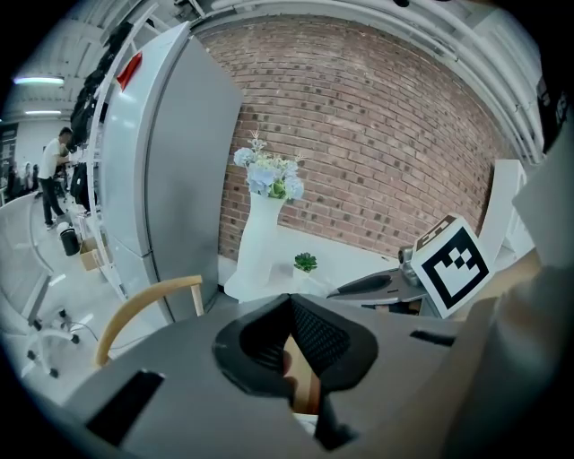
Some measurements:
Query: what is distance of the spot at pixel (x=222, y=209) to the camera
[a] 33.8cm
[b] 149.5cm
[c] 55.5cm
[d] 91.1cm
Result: d
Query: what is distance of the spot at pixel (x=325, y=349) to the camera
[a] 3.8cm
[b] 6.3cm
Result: b
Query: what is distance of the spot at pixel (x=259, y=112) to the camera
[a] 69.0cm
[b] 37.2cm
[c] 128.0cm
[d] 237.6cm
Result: a
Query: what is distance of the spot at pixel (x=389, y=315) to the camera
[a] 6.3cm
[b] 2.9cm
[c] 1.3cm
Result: a
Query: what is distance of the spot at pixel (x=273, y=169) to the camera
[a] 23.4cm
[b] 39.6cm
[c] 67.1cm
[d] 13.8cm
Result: a
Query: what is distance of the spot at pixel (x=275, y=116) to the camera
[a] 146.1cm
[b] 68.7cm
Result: b
